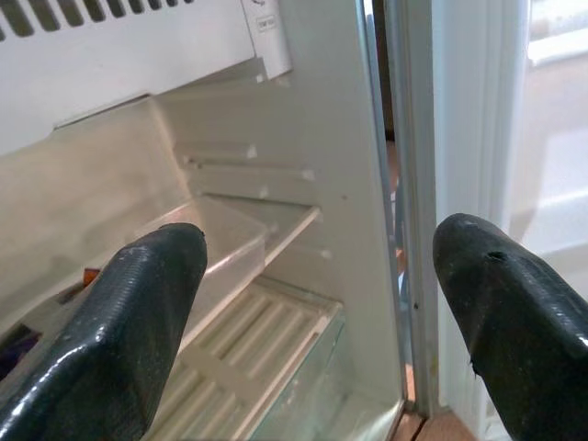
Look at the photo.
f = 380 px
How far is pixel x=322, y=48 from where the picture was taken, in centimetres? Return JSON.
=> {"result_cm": 35.5}
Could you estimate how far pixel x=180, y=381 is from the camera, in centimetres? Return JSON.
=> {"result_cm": 48.1}
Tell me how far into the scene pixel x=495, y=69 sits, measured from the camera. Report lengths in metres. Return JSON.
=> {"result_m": 0.271}
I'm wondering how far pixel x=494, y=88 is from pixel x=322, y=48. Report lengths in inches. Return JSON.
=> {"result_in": 6.3}
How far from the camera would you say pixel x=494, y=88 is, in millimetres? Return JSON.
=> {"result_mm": 277}
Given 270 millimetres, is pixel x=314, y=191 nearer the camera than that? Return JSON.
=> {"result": false}
